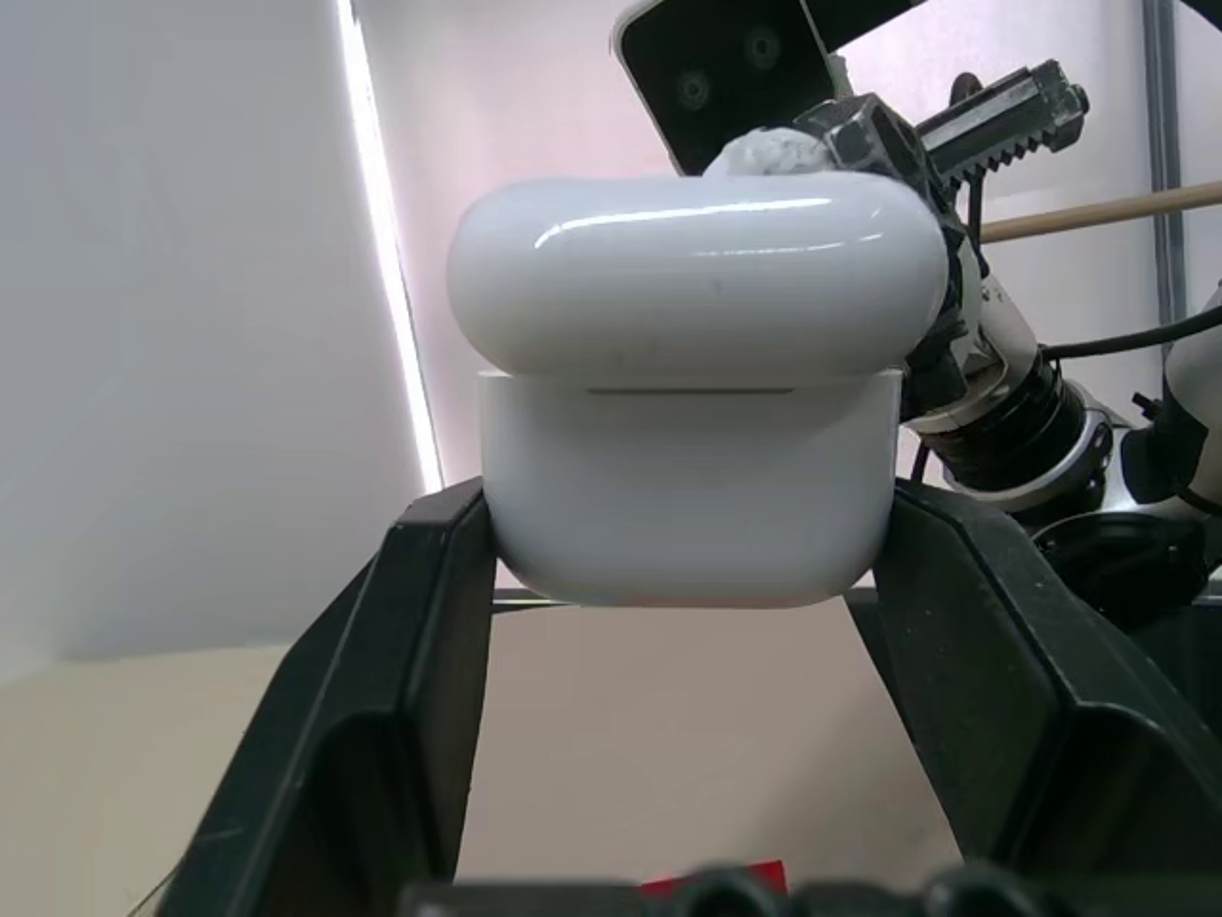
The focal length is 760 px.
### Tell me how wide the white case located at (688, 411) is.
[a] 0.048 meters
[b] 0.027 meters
a

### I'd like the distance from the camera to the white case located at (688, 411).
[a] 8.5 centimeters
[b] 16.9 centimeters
a

